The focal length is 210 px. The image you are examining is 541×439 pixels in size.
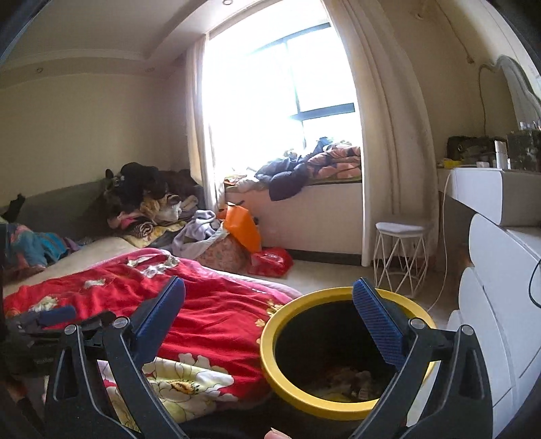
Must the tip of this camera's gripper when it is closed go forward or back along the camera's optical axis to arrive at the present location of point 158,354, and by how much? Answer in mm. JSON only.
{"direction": "forward", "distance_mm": 116}

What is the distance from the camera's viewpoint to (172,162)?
103.12 inches

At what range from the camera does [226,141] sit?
2.199 meters

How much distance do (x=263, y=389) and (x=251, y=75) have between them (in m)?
3.162

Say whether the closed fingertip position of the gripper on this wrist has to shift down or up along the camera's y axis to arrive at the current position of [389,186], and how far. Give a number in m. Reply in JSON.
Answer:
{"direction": "up", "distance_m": 0.261}

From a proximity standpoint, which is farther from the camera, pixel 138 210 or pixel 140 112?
pixel 140 112

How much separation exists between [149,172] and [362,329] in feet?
6.500

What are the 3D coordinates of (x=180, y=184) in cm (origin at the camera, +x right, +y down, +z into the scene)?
(-90.2, -38.0, 195.0)

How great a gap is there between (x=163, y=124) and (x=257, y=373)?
3177 millimetres

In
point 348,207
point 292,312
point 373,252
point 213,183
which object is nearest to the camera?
point 292,312

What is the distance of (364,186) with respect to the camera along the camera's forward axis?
114.0cm

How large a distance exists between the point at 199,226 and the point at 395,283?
1.499 m

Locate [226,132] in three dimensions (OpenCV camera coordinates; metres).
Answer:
(-0.492, -1.019, 2.176)

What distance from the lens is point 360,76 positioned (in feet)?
3.262

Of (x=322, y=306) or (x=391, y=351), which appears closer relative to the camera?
(x=391, y=351)

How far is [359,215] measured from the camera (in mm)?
1415

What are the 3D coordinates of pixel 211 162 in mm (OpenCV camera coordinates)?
(-579, -599, 1970)

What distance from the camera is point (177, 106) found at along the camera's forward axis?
7.691ft

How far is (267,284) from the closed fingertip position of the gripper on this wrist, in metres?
0.391

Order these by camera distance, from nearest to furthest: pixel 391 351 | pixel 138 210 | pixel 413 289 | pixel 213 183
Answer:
pixel 391 351, pixel 413 289, pixel 138 210, pixel 213 183

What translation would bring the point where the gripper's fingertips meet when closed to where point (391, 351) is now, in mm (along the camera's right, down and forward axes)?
(52, 20, -63)

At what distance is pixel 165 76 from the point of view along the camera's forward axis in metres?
2.293

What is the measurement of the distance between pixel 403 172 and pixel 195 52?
8.193 ft

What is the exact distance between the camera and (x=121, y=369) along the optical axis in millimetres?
41

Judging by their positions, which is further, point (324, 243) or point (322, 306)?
point (324, 243)

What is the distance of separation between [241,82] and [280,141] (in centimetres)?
118.6

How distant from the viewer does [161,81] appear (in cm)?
232.8
